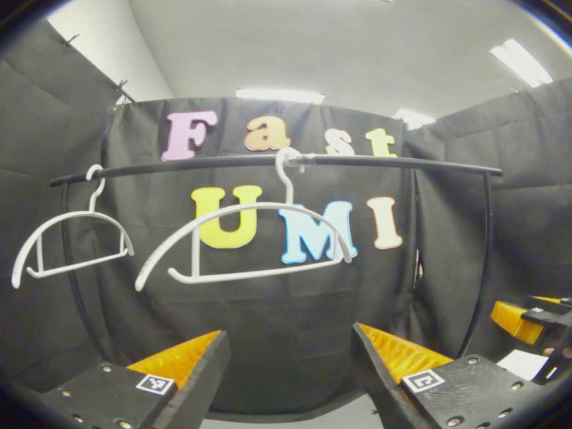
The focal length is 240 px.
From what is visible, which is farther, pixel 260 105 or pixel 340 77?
pixel 340 77

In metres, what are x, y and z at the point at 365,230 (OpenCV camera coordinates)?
(0.425, 0.097, 1.205)

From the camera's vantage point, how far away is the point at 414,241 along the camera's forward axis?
1.247m

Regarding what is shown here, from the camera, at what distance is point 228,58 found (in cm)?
244.3

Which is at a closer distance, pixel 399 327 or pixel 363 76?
pixel 399 327

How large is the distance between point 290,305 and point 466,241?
0.932 meters

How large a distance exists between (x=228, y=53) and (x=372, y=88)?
80.80 inches

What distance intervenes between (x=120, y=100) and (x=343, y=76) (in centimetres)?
271.2

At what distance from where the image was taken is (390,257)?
4.022ft

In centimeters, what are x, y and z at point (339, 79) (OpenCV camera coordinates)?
(73.4, -210.5, 265.5)

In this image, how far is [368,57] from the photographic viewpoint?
2108 millimetres

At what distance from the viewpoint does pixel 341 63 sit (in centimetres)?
232.7

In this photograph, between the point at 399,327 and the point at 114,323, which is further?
the point at 399,327

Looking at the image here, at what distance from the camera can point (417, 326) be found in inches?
41.80

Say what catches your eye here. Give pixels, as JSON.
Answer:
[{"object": "small hanger", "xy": [71, 241]}, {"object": "grey floor", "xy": [287, 427]}, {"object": "large hanger", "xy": [247, 241]}, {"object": "black rail", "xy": [270, 162]}]

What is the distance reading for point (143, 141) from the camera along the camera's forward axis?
1049 mm

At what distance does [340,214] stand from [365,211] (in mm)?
166

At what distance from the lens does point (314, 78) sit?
2.740 metres
